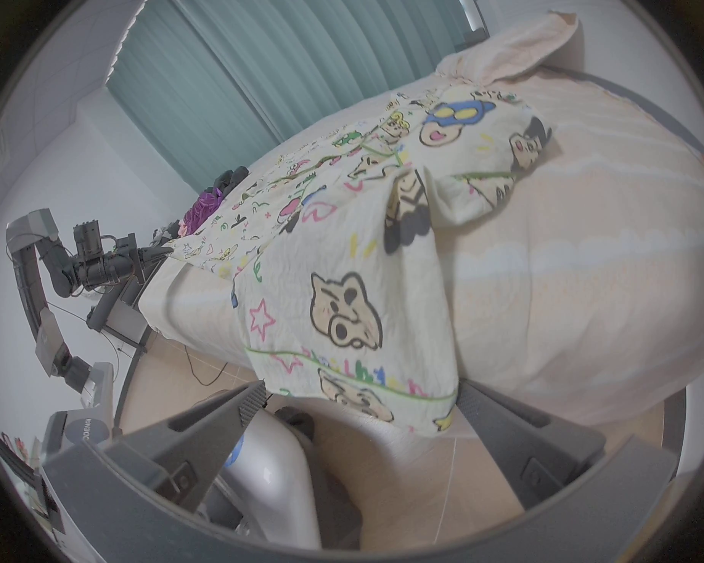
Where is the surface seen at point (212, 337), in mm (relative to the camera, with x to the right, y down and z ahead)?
(-171, 67, 205)

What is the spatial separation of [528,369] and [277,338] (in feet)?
0.467

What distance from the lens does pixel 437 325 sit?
2.97 inches

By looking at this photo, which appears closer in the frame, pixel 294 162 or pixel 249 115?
pixel 294 162

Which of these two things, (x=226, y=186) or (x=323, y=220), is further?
(x=226, y=186)

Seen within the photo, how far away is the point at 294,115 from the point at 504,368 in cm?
198.3

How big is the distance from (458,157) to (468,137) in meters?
0.018

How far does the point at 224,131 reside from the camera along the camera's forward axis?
1.423 metres

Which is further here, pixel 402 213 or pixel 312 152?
pixel 312 152

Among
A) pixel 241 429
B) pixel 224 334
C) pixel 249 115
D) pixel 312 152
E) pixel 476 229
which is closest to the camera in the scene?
pixel 241 429

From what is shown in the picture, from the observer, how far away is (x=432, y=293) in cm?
7.7

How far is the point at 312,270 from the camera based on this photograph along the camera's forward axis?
0.337ft

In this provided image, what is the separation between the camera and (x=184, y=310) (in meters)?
0.248

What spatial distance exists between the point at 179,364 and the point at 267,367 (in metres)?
1.450

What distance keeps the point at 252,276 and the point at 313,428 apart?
1.589ft

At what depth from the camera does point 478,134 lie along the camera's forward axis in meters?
0.089

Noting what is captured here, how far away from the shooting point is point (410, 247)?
0.264ft

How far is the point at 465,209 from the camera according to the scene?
91 millimetres

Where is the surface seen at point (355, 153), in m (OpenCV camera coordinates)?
(0.004, -0.150, 0.206)

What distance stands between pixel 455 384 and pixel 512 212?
9.1cm

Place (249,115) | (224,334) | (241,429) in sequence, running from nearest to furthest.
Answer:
1. (241,429)
2. (224,334)
3. (249,115)

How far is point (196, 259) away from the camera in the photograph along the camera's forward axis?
298mm

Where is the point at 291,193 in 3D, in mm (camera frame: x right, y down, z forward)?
(-74, -107, 224)
